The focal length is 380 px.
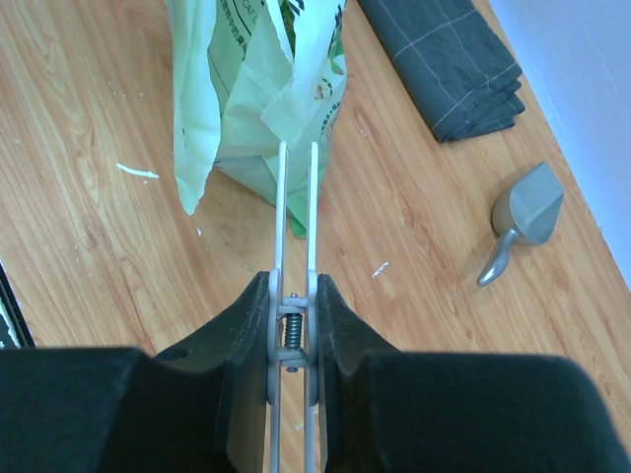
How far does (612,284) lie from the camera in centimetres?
57.2

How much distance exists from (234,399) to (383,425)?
0.120 ft

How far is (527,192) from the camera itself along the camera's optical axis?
1.560ft

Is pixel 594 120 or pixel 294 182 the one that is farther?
pixel 594 120

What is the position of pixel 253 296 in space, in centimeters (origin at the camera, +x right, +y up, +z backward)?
(-1.8, -1.9, -11.7)

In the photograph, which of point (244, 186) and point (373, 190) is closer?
point (244, 186)

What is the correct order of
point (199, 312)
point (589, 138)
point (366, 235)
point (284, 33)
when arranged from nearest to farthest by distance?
point (284, 33), point (199, 312), point (366, 235), point (589, 138)

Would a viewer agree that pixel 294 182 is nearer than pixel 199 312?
Yes

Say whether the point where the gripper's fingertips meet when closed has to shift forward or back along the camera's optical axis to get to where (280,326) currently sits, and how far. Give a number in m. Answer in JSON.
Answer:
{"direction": "back", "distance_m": 0.018}

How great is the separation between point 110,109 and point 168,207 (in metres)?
0.096

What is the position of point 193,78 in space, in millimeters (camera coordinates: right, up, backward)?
(-59, 77, -189)

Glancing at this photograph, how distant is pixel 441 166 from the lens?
475mm

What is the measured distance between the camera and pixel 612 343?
1.769 feet

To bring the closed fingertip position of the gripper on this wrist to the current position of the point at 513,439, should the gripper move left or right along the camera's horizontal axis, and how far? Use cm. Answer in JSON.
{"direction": "right", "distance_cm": 2.2}

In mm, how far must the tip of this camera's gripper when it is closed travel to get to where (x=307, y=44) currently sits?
97

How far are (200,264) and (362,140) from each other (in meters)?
0.226

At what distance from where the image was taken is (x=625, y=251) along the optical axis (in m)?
0.589

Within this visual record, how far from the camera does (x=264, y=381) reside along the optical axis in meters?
0.101

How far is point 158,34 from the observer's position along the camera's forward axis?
1.170ft

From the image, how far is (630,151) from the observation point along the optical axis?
1.784ft

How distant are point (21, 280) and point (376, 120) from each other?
371mm

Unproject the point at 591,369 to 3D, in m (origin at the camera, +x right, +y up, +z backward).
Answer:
(0.372, -0.181, -0.507)

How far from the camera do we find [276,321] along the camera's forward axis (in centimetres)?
12.2

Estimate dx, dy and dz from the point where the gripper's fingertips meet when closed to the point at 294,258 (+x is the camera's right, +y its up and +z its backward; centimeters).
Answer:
(-1.1, -0.4, -21.4)

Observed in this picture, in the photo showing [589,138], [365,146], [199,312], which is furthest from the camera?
[589,138]

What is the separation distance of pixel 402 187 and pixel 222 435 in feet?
1.332

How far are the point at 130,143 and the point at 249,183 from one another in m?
0.108
